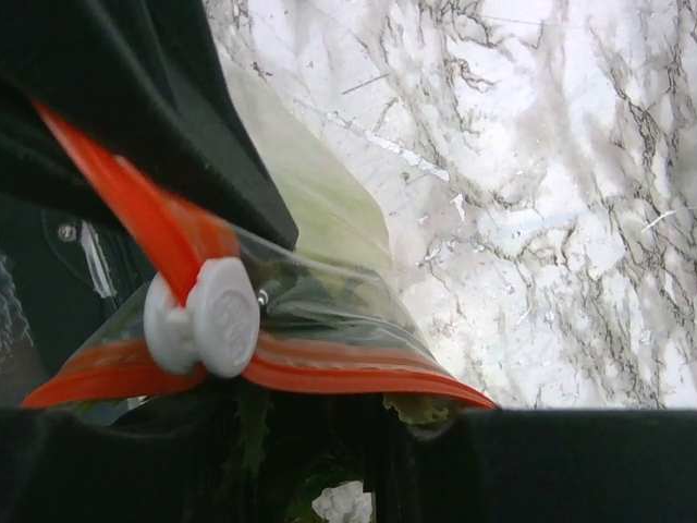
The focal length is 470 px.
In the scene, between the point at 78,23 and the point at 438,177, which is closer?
the point at 78,23

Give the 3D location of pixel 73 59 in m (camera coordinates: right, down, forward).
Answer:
(-0.027, -0.020, 0.046)

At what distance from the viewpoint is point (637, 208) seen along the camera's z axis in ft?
1.032

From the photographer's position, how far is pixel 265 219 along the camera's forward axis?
7.9cm

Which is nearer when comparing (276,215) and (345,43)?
(276,215)

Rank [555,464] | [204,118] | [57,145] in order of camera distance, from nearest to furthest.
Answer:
[555,464], [57,145], [204,118]

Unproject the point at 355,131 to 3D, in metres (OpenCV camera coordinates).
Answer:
(0.004, -0.085, 0.308)

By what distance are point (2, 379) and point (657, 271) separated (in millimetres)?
456

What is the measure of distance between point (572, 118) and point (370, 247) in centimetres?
15.6

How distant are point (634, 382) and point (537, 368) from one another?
6.9 cm

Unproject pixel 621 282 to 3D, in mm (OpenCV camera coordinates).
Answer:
(184, 14, 320)

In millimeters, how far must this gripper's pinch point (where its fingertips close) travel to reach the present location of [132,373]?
78

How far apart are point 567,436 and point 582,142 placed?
32.1 cm

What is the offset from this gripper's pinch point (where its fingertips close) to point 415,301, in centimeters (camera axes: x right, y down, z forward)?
(5.5, 0.8, 17.1)

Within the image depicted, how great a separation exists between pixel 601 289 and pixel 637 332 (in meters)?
0.040

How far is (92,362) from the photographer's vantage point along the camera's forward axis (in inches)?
3.00

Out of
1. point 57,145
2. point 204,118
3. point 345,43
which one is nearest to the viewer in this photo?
point 57,145

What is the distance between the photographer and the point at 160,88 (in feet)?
0.200

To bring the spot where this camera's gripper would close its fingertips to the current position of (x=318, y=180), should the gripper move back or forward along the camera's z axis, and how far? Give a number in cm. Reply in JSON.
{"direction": "forward", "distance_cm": 15.8}

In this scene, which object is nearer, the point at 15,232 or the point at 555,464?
the point at 555,464

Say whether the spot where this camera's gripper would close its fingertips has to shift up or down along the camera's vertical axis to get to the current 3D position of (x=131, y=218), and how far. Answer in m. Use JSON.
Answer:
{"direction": "up", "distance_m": 0.025}

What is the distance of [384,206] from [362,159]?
0.034 metres

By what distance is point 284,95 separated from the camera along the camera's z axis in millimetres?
305

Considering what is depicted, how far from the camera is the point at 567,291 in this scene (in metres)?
0.320

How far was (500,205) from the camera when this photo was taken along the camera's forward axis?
0.314 m

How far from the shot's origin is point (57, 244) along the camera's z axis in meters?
0.311

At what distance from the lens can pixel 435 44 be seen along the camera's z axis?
303 millimetres
